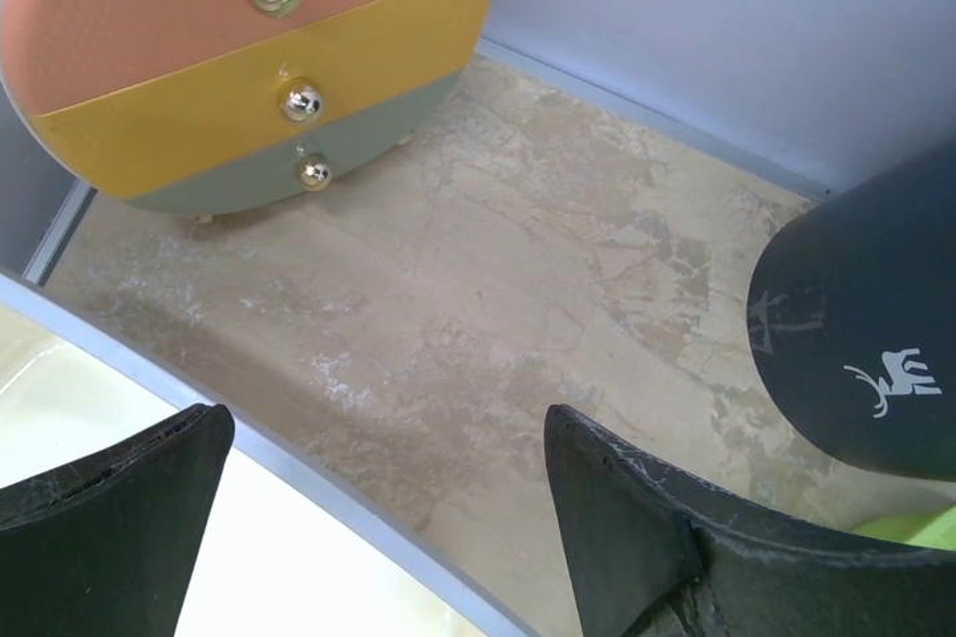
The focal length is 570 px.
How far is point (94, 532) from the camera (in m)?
0.09
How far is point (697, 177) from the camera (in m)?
0.46
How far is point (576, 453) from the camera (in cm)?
12.1
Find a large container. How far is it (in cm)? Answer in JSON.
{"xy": [861, 278], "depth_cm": 34.2}
